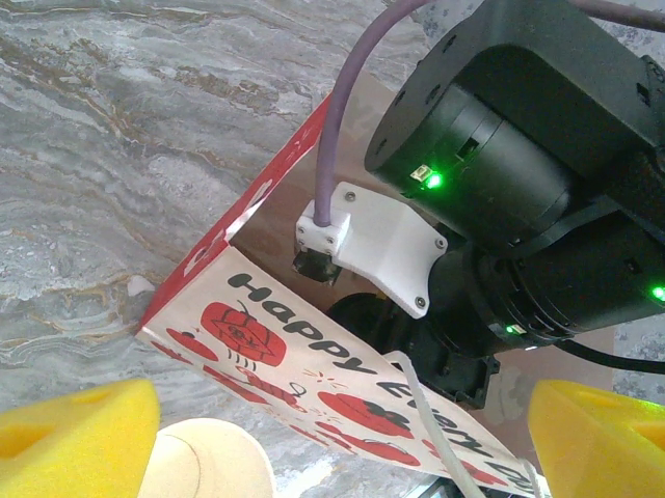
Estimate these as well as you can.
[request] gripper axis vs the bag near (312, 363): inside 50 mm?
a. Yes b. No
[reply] b.
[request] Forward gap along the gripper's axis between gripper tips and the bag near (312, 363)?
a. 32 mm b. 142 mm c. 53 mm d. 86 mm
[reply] d.
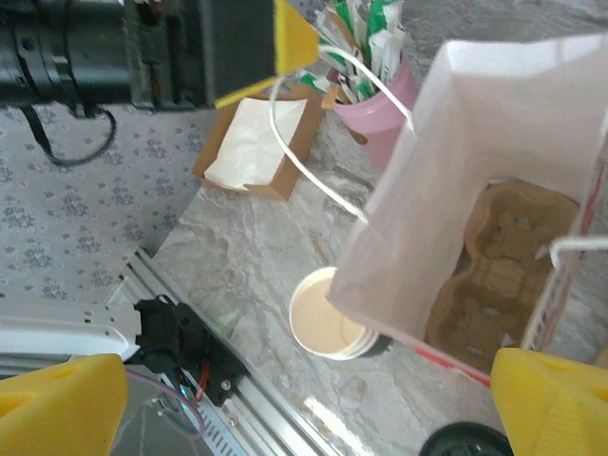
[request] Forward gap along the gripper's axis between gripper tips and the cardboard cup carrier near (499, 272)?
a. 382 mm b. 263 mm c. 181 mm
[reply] b.
